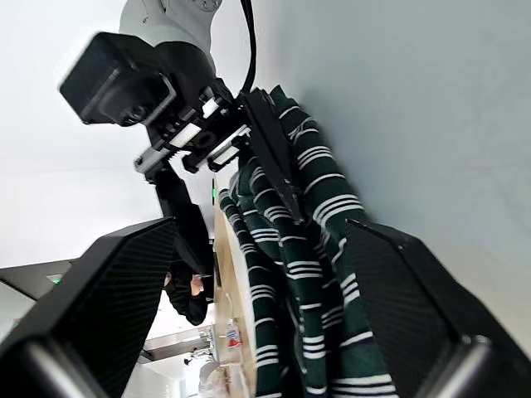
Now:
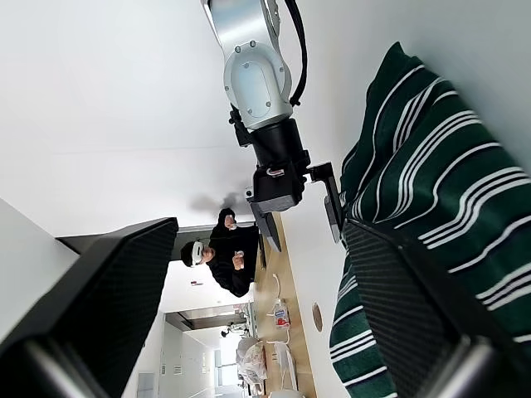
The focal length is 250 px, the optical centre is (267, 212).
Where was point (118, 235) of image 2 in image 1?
on the gripper
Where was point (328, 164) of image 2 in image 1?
moved
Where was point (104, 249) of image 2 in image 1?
on the gripper
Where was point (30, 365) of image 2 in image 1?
on the gripper
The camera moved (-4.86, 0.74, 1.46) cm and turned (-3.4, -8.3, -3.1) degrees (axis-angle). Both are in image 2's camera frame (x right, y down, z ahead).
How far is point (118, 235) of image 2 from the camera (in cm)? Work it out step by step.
Same point in image 1: it moves with the camera, so can't triangulate
Depth: about 7.0 cm
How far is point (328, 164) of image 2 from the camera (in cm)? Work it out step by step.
Same point in image 1: it moved, so can't triangulate
Depth: about 26.3 cm
